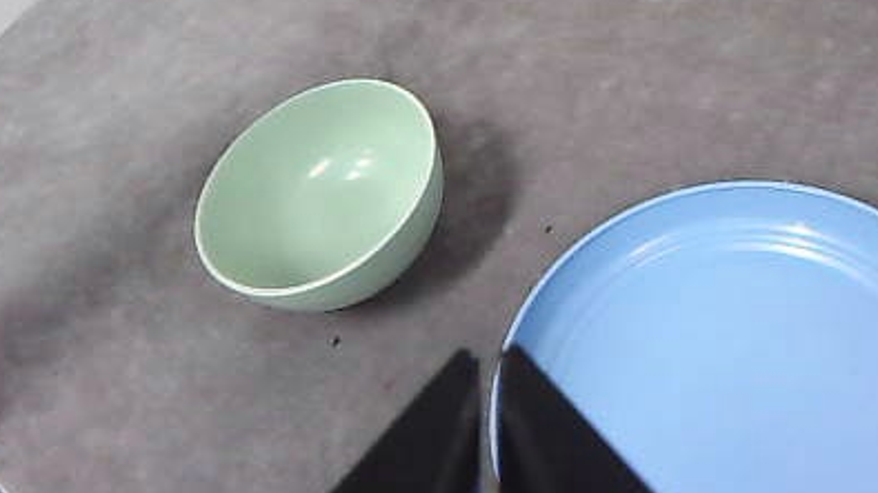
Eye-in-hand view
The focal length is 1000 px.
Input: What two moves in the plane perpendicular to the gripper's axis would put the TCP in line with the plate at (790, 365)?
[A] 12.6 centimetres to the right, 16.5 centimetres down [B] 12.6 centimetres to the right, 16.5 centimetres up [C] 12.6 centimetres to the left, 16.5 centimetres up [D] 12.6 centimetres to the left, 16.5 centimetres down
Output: A
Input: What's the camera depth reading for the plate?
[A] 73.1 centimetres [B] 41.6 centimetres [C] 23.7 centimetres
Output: B
